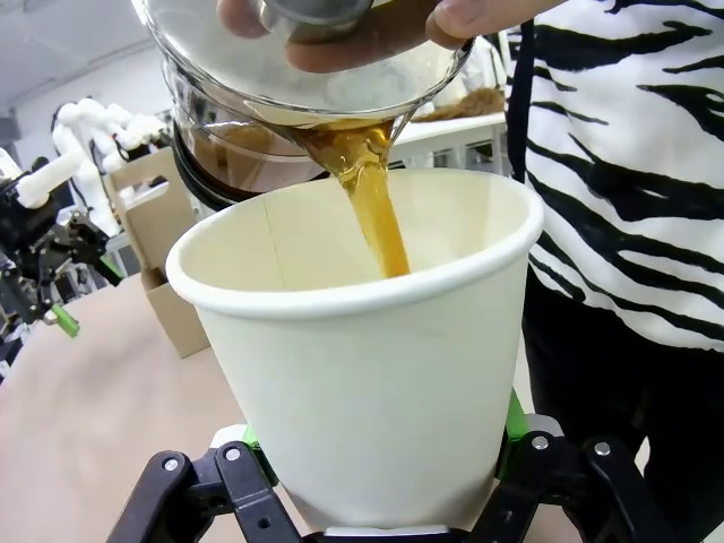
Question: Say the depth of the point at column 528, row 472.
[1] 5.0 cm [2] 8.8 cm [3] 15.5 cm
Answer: [2]

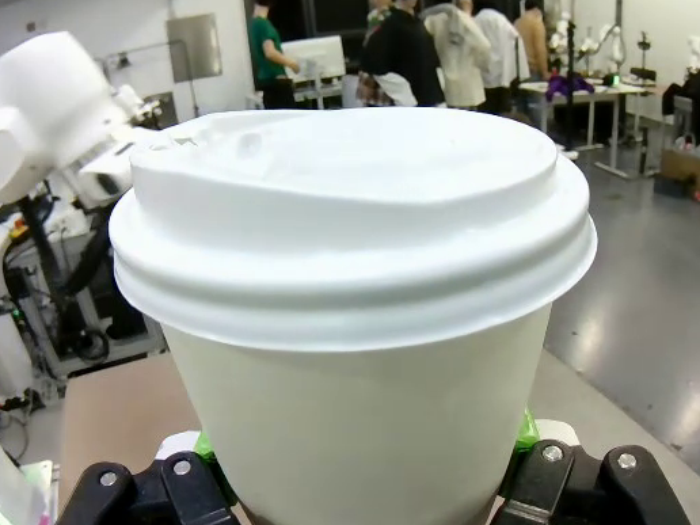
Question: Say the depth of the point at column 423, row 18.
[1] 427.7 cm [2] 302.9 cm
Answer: [2]

